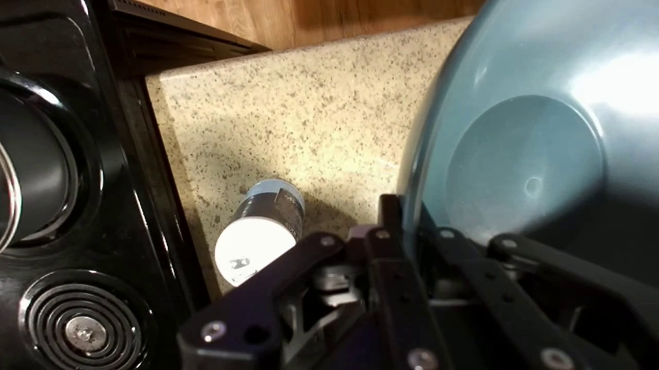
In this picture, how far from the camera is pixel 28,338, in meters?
Pixel 28,338 appears at a camera distance of 0.508 metres.
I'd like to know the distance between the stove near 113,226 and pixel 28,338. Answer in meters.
The distance from the stove near 113,226 to pixel 28,338 is 0.212 metres.
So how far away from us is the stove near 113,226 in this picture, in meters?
The stove near 113,226 appears at a camera distance of 0.467 metres.
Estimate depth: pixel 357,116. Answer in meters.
The depth at pixel 357,116 is 0.485 metres.
